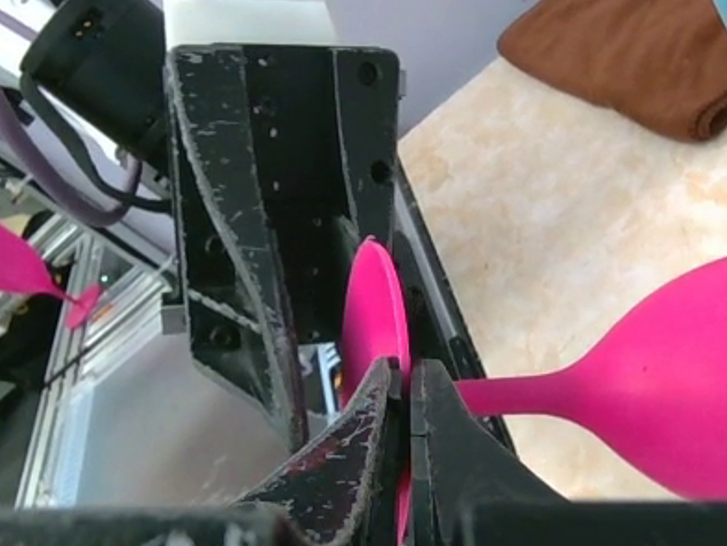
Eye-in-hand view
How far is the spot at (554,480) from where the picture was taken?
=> 42.1 centimeters.
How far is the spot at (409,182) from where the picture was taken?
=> 71.2 centimeters.
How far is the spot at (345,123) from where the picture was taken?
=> 22.4 centimeters.
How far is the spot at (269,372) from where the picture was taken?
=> 19.5 centimeters.
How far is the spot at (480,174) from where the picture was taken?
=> 63.7 centimeters.
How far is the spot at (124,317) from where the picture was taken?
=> 98.7 centimeters.
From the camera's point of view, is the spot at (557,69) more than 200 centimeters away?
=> No.
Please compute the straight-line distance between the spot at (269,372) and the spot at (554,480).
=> 28.2 centimeters.
